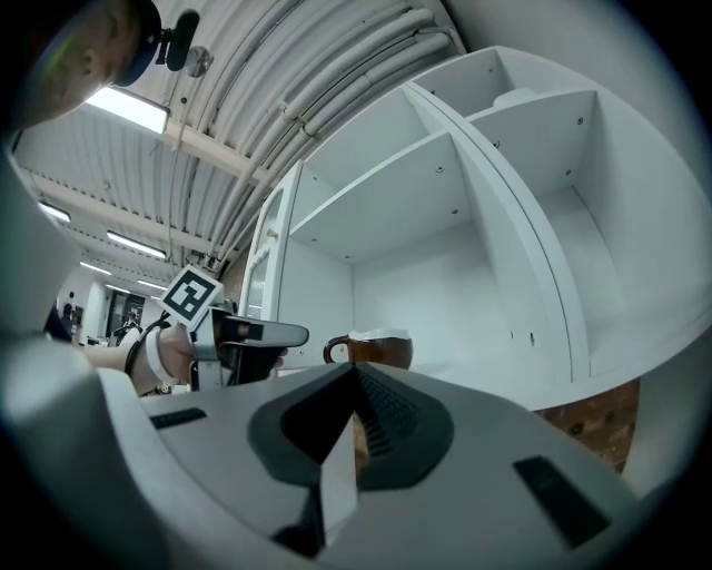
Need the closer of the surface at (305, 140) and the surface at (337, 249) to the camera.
The surface at (337, 249) is closest.
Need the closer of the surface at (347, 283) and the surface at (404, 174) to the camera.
The surface at (404, 174) is closest.
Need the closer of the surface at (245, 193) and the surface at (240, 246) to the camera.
The surface at (245, 193) is closest.
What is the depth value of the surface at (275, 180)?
Maybe 127.2 cm.
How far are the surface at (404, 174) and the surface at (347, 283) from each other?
35.4 cm or so.
